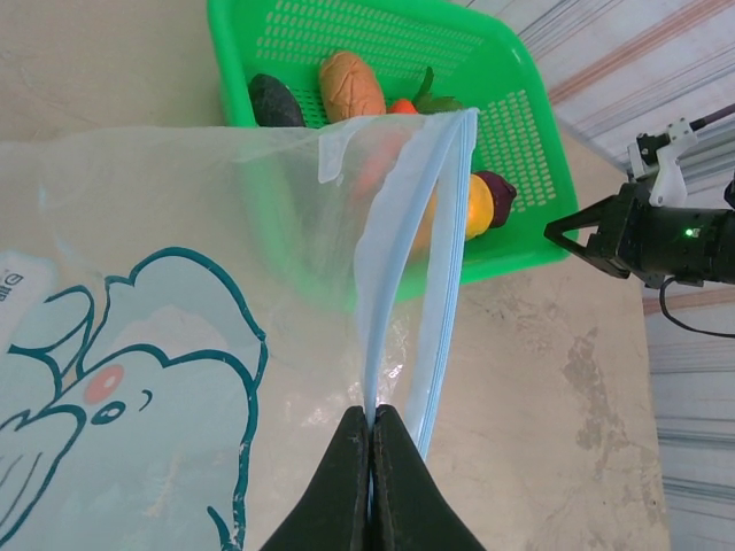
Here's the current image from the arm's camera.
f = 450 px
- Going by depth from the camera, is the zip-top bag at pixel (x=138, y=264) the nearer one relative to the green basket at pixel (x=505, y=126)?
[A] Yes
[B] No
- [A]
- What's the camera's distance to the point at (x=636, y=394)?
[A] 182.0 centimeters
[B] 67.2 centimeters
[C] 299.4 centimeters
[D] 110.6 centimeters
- [B]
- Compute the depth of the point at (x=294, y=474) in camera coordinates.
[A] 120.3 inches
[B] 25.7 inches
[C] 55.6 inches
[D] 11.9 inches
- [D]
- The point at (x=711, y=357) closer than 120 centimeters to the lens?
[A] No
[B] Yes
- [B]
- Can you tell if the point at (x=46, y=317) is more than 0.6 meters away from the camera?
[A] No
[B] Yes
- [A]
